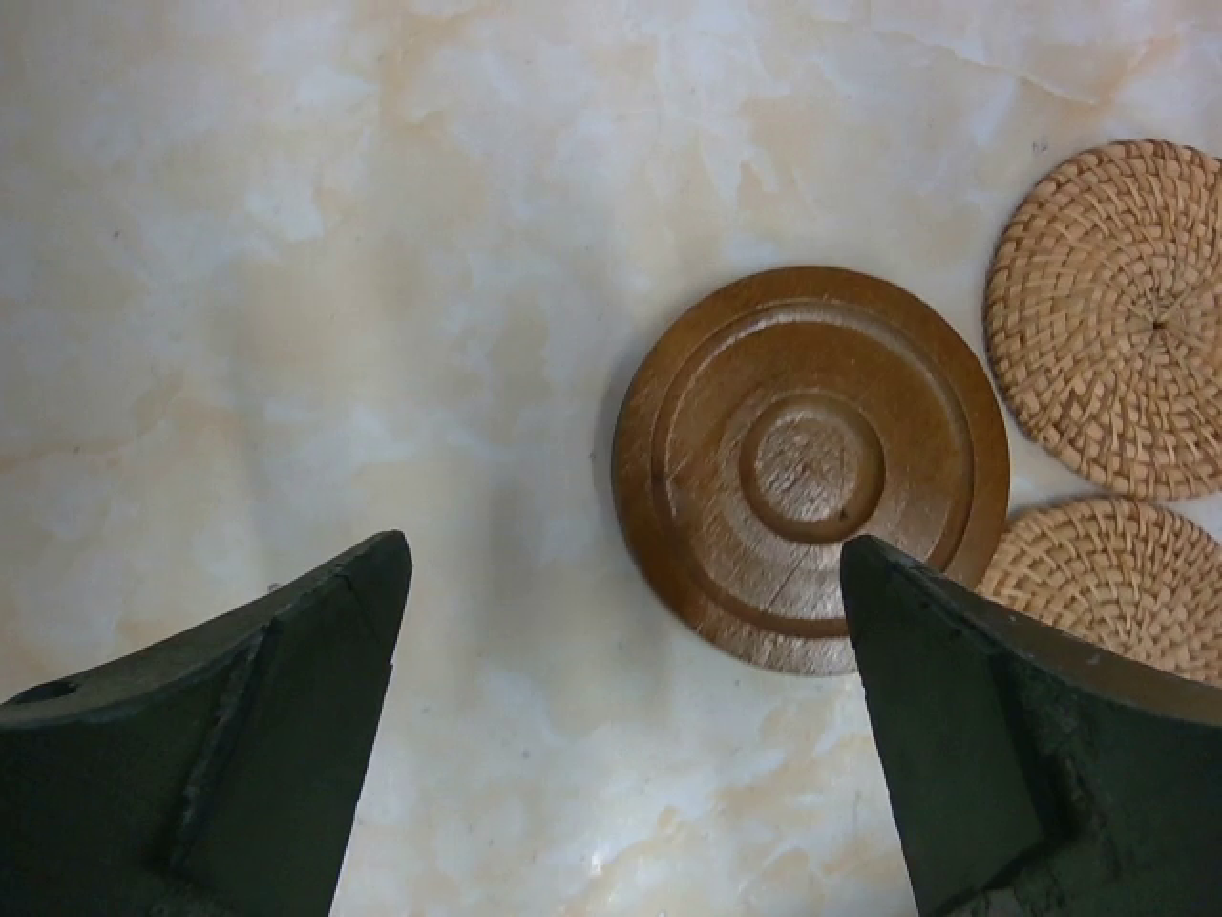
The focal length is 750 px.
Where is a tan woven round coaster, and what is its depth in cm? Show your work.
Pixel: (1104, 277)
Opposite edges: (1103, 148), (1103, 484)
Size in pixels = 484 - 148 = 336 px
Actual size ≈ 10.0 cm
Depth = focal length * actual size / size in pixels = 750 * 10.0 / 336 = 22.3 cm
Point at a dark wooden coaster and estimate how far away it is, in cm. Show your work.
Pixel: (808, 411)
Opposite edges: (645, 577), (969, 350)
Size in pixels = sqrt((969 - 645)^2 + (577 - 350)^2) = 396 px
Actual size ≈ 10.8 cm
Depth = focal length * actual size / size in pixels = 750 * 10.8 / 396 = 20.5 cm
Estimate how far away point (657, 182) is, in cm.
20.8
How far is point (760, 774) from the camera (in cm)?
20.2
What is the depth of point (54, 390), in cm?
18.7
